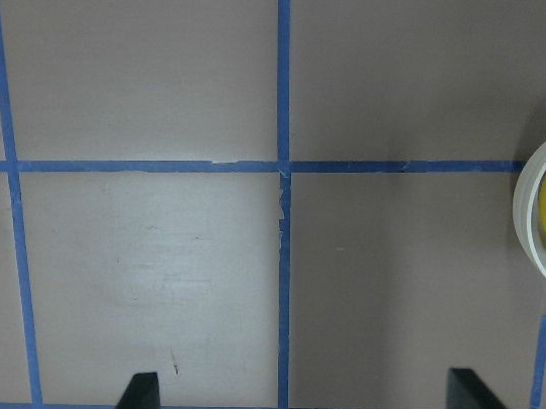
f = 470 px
(1) Which sits in front relative to the camera, the spot at pixel (x=469, y=383) or the spot at pixel (x=347, y=393)? Answer in a sentence.
Solution: That's the spot at pixel (x=469, y=383).
(2) How long would a straight line from the spot at pixel (x=245, y=278) to the spot at pixel (x=469, y=383) be, in centimeters? Answer in a sentence.
Solution: I get 30.4 cm.
(3) In the actual world, the spot at pixel (x=11, y=77) is how far from the spot at pixel (x=313, y=274), in centimeters? Tell me briefly.
Solution: Roughly 31.1 cm.
(4) At what distance from the camera does the spot at pixel (x=435, y=73) appear, in centimeters? Tell me briefly.
Solution: About 39.1 cm from the camera.
(5) depth from camera for the spot at pixel (x=313, y=274)
I need it in centimeters. Answer in a sentence.
Solution: It's about 42.4 cm away.
